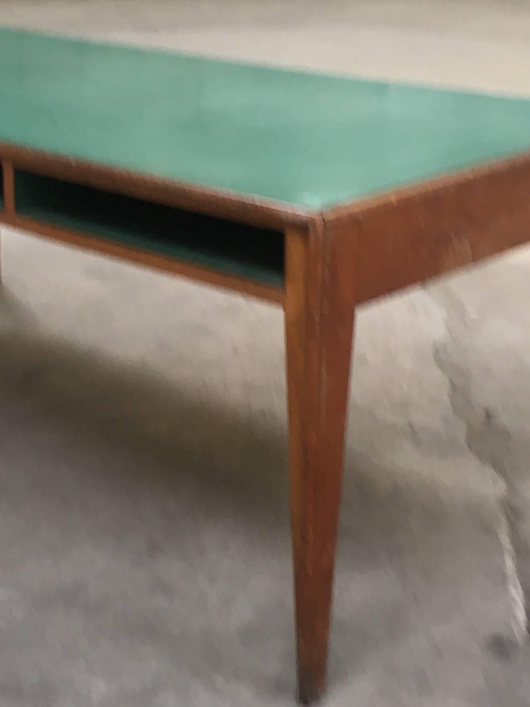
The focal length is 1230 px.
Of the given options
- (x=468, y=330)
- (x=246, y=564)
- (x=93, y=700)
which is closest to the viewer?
(x=93, y=700)

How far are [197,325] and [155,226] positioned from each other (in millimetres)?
1026

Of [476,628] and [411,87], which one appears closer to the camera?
[476,628]

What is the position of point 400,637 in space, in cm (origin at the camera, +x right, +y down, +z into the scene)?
(16, 33, 151)

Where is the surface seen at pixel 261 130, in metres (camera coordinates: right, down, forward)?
(0.00, -0.29, 1.58)

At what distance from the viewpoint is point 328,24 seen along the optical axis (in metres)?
6.30

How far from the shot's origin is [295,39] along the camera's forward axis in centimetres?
581

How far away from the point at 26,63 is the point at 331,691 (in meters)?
1.18

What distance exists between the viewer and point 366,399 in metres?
2.14

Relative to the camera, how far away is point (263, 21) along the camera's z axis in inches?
254

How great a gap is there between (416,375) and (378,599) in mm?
728

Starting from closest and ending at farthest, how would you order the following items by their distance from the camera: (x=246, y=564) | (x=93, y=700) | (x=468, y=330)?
(x=93, y=700), (x=246, y=564), (x=468, y=330)

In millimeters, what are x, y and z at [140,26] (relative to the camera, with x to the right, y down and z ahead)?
(-636, -1684, 6205)

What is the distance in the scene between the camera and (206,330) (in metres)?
2.41

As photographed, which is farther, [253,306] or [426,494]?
[253,306]

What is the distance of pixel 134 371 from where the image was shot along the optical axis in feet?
7.24

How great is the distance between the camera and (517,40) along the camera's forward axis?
5.86 m

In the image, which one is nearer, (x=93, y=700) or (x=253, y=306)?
(x=93, y=700)

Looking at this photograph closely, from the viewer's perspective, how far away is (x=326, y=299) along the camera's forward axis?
3.99ft

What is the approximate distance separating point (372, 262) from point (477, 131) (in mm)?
391

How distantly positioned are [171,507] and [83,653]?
36 centimetres

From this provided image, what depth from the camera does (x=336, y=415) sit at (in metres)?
1.29

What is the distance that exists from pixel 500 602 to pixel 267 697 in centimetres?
35
